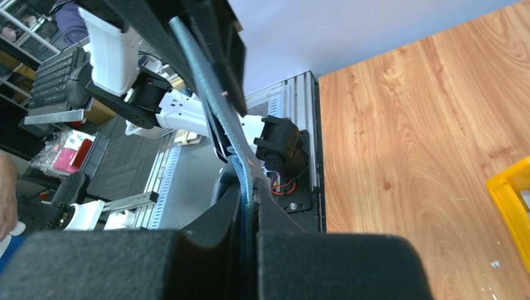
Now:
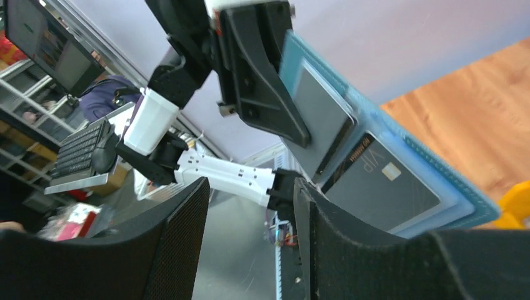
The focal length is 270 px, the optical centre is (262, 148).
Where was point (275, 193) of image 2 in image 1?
[263, 143]
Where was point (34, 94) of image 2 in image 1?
[10, 6]
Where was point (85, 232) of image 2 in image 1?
[82, 159]
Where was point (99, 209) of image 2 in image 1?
[93, 137]
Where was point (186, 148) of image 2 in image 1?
[169, 89]
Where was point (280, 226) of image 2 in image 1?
[268, 175]
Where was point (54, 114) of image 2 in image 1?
[36, 33]
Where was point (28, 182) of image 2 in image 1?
[20, 105]
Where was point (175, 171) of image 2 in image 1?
[157, 115]
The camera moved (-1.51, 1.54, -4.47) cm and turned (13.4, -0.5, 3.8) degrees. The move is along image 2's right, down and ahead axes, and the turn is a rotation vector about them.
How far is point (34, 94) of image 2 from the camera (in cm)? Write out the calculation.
Match in image 1: (10, 6)
Lens distortion: small
Corrected for the turn = (10, 6) rotated by (-13.4, 0.5, -3.8) degrees = (28, 95)
Shift in x = 28 - 34 = -6 px, too small to triangulate
Estimated depth ~ 352.7 cm
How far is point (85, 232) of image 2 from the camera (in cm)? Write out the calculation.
Match in image 1: (82, 159)
Lens distortion: small
Corrected for the turn = (82, 159) rotated by (-13.4, 0.5, -3.8) degrees = (81, 236)
Shift in x = 81 - 85 = -4 px, too small to triangulate
Estimated depth ~ 308.1 cm
